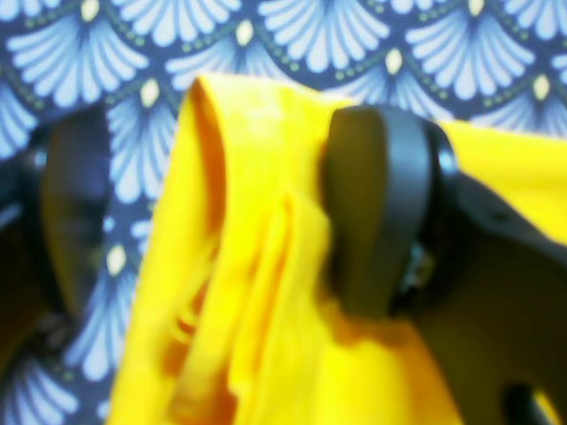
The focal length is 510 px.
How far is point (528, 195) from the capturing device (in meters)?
0.115

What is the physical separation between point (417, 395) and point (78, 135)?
80 millimetres

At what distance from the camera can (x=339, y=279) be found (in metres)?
0.097

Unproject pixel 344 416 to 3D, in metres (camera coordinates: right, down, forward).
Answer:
(0.011, 0.038, 0.100)

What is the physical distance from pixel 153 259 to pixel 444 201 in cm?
5.5

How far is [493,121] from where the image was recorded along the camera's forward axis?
13.3 cm

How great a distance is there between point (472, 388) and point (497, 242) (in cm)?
2.5

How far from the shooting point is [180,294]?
0.323ft

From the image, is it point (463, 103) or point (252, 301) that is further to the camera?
point (463, 103)

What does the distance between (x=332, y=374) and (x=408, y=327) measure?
0.017 m

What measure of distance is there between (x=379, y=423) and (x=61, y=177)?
0.073m

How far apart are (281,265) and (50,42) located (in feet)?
0.248

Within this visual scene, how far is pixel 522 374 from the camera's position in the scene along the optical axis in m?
0.076

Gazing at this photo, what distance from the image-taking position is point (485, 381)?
3.25 inches

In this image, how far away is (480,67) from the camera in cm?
13.3

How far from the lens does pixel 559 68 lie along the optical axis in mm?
137

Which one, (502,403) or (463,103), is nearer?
(502,403)

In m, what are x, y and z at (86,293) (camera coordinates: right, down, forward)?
(-0.038, 0.016, 0.096)

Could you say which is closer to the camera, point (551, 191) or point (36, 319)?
point (36, 319)

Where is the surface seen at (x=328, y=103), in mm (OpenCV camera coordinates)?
(10, -25, 119)

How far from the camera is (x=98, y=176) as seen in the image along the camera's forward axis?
0.320 feet
